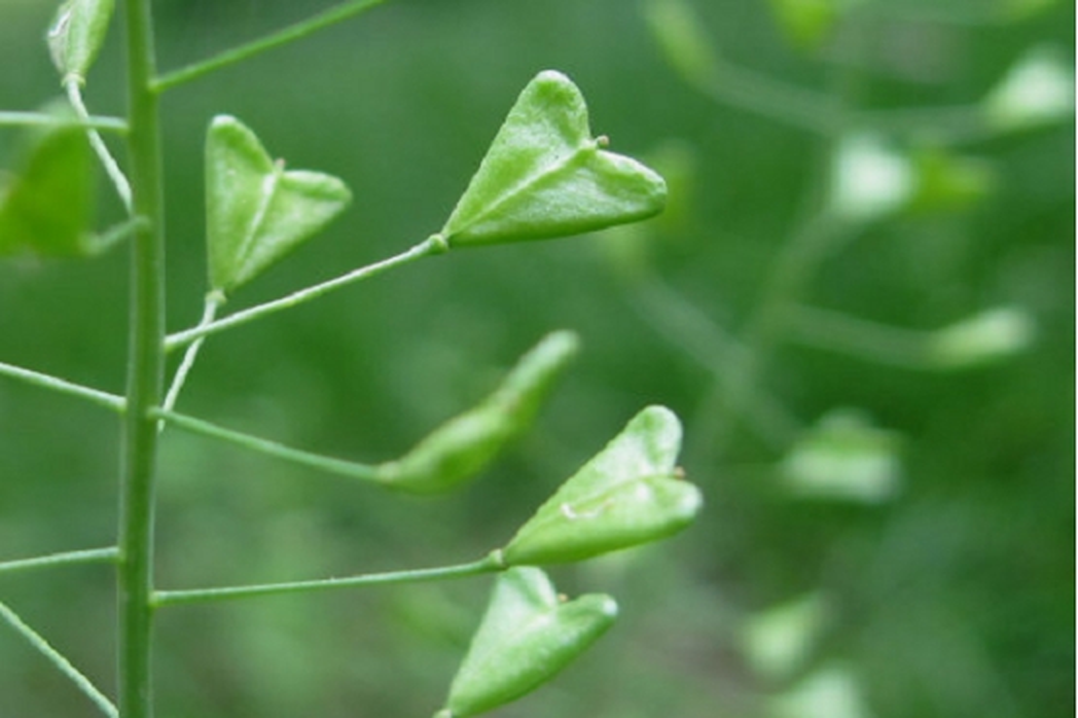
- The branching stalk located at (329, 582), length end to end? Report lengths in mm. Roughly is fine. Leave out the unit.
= 11
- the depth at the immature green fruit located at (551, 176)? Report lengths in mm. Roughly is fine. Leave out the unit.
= 86
